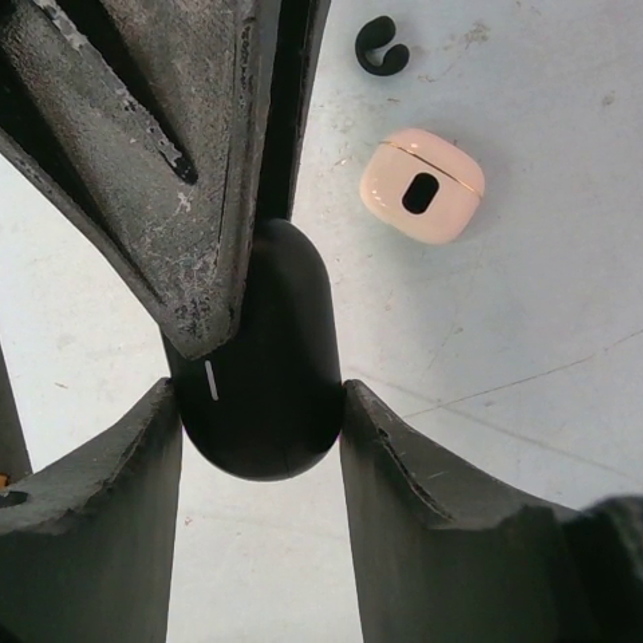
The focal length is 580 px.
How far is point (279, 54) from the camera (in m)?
0.12
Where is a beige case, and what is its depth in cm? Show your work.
Pixel: (427, 208)
Opposite edges: (372, 155), (472, 215)
Apparent size = √((472 − 372)² + (215 − 155)²) = 117 px
True size ≈ 5.3 cm
Depth = focal length × true size / apparent size = 580 × 5.3 / 117 = 26.3 cm
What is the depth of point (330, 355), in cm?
13.3
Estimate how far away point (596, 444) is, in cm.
28.2
